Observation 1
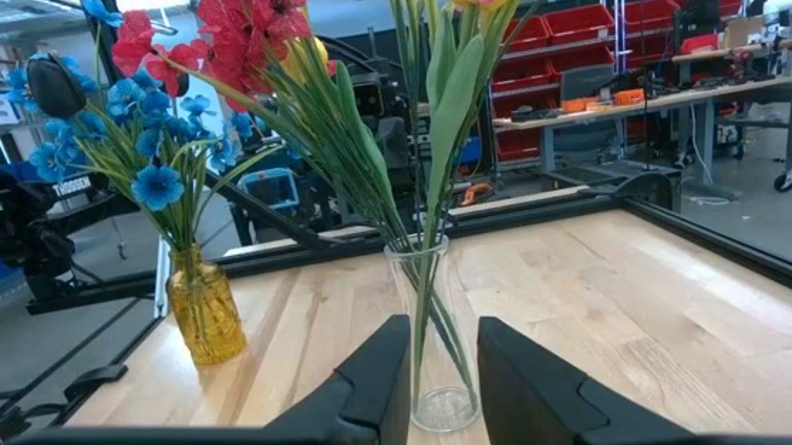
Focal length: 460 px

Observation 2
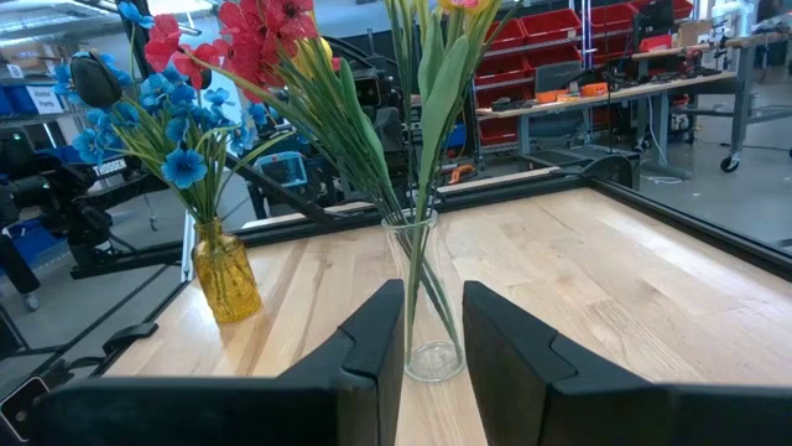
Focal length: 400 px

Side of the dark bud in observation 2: left.
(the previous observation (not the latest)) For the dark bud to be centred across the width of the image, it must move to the right.
